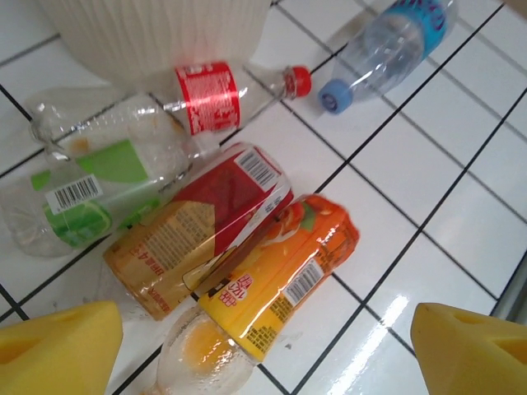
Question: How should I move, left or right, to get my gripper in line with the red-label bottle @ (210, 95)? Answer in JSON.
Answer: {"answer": "left"}

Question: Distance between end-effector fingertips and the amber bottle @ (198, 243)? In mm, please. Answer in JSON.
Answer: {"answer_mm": 136}

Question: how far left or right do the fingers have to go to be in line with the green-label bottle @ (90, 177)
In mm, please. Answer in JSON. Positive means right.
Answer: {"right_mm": -123}

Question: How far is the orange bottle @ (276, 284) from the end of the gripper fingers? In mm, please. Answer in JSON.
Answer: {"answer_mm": 135}

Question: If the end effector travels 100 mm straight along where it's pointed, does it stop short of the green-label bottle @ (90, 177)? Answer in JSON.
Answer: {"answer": true}

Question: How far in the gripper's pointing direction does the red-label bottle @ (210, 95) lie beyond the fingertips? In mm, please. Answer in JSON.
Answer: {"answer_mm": 211}

